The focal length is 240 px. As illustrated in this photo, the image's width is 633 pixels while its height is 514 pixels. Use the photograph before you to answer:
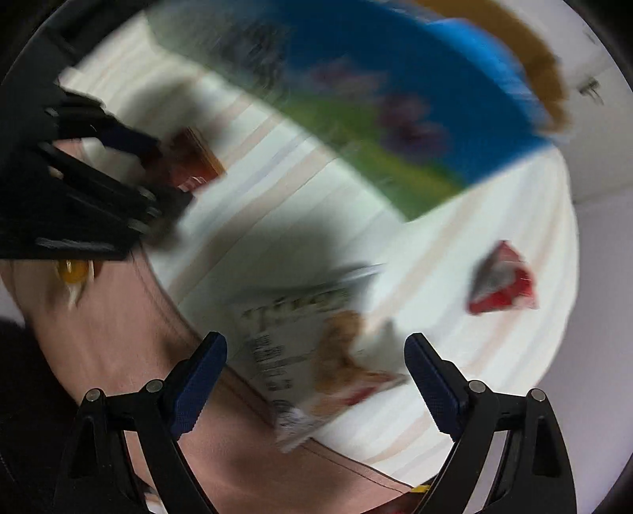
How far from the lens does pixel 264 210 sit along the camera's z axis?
0.158 m

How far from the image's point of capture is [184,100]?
0.161m

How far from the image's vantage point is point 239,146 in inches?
6.27

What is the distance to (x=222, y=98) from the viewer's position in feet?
0.526

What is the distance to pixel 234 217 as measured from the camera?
15.8cm

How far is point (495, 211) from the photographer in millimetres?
142

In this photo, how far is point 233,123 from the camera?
16.0 centimetres

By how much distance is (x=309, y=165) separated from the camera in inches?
6.24
